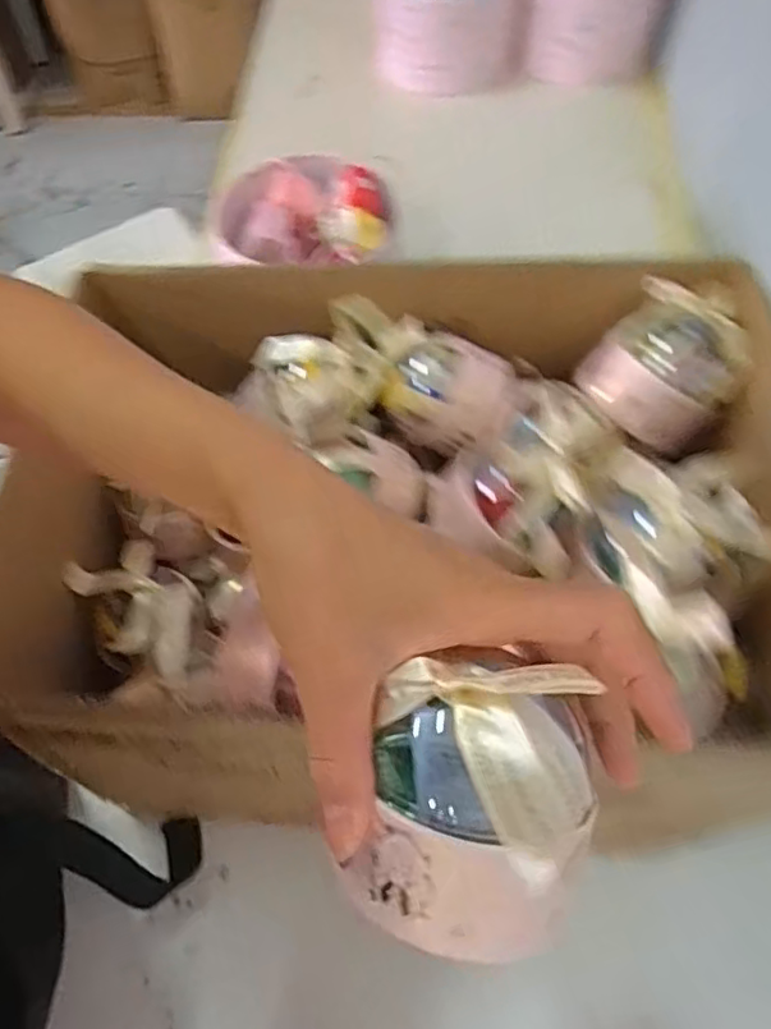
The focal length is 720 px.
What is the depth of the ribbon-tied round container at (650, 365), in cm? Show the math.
Edges: (725, 296), (620, 431)
Actual span ~ 11.6 cm
Span in pixels = sqrt((725 - 620)**2 + (431 - 296)**2) = 171 px
Distance = focal length * actual span / span in pixels = 720 * 11.6 / 171 = 48.8 cm
